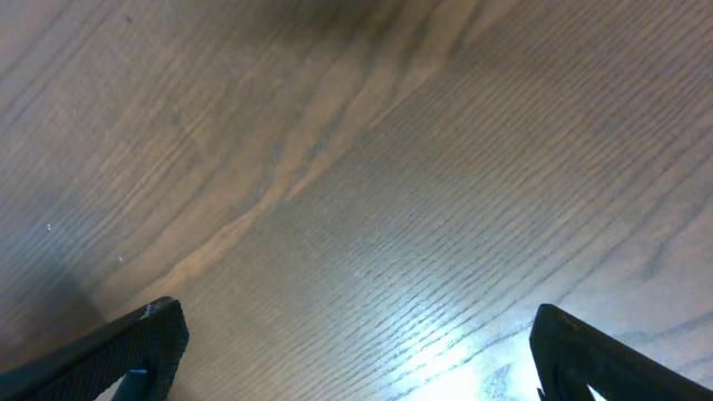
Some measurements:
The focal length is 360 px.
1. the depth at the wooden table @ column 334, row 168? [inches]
It's about 9.7in away.
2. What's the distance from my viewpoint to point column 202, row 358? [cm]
Its depth is about 29.1cm.
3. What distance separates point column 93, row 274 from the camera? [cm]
30.1cm or so.
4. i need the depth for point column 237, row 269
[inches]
10.7in or so.
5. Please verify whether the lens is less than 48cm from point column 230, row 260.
yep
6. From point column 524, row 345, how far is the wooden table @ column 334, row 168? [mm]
About 173mm.
